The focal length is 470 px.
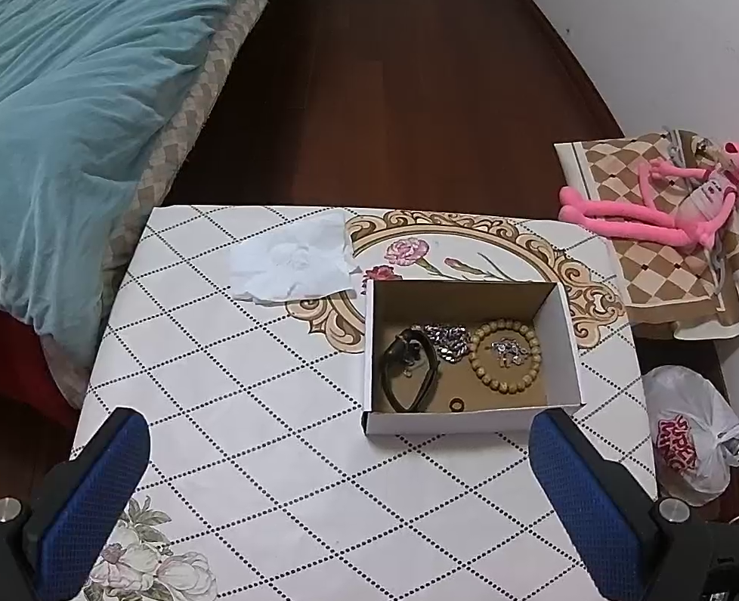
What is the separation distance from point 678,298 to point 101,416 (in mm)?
936

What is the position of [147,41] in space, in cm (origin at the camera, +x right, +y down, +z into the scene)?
(-32.9, -38.8, 56.1)

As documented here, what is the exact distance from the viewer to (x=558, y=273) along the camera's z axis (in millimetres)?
500

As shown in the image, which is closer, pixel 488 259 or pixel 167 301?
pixel 167 301

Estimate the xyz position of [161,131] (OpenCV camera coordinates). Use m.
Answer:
(-0.302, -0.246, 0.596)

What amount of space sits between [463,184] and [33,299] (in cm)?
106.2

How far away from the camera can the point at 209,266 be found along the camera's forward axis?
1.609ft

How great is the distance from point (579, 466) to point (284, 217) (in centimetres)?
48.1

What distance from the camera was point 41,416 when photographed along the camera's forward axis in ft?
2.609

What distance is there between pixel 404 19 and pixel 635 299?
1581mm

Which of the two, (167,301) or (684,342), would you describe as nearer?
(167,301)

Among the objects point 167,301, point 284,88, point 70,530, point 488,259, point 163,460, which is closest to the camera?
point 70,530

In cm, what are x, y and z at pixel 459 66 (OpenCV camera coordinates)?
(34.2, -85.2, 153.0)

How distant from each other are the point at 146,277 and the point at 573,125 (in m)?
1.416

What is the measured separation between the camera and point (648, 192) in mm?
874

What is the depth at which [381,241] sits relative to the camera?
1.689 feet

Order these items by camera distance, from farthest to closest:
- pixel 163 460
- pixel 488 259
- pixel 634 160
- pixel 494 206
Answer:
1. pixel 494 206
2. pixel 634 160
3. pixel 488 259
4. pixel 163 460

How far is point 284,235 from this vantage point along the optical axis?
0.504 m

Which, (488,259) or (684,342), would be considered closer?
(488,259)

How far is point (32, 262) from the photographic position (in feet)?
1.217

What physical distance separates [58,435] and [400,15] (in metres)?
1.982

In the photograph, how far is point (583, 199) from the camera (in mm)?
852

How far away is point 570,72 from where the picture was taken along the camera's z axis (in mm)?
1537
